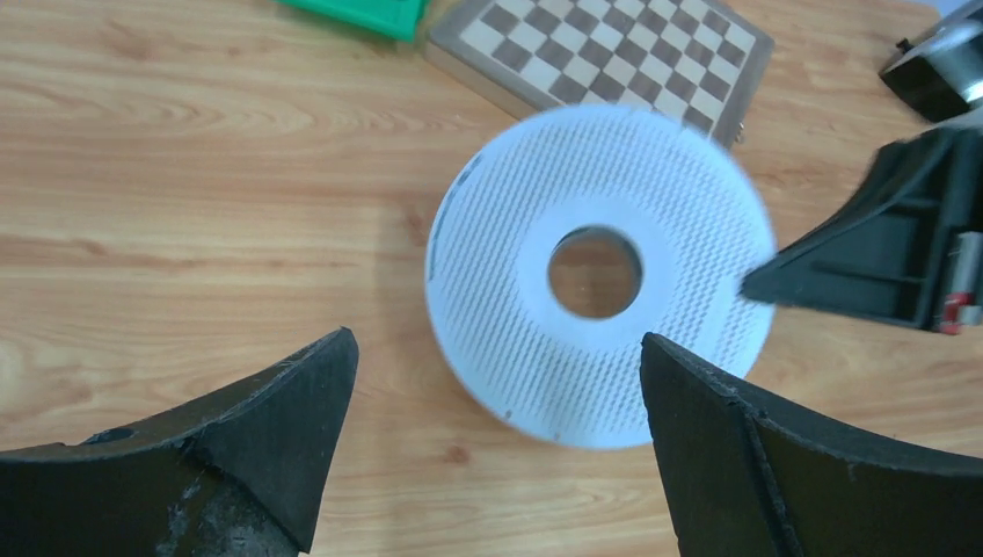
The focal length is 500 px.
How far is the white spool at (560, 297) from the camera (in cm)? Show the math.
Real size ≈ 19.8 cm
Edges: (455, 371), (741, 172)
Size in the image = √((741 - 455)² + (371 - 172)²) = 348 px
Distance from the camera = focal length × real size / size in the image = 500 × 19.8 / 348 = 28.4 cm
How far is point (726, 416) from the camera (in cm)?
9.3
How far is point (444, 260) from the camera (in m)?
0.288
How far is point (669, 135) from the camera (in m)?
0.288
